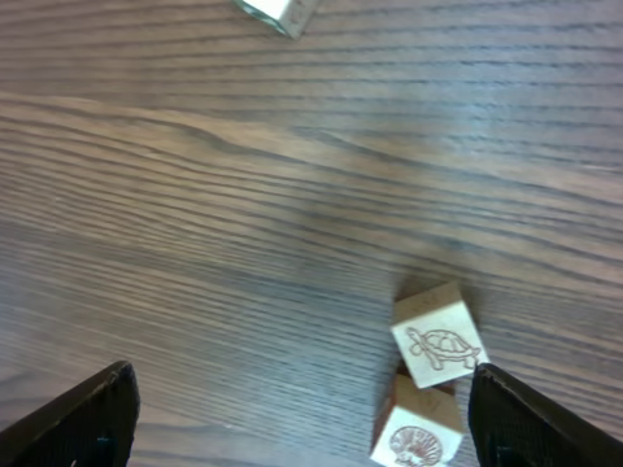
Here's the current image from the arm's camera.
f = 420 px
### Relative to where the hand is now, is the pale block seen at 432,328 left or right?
Looks like right.

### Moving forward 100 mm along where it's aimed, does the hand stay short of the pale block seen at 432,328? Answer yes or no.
no

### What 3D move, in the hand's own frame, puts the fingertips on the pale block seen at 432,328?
Shift 54 mm to the right, 37 mm down and 69 mm forward.

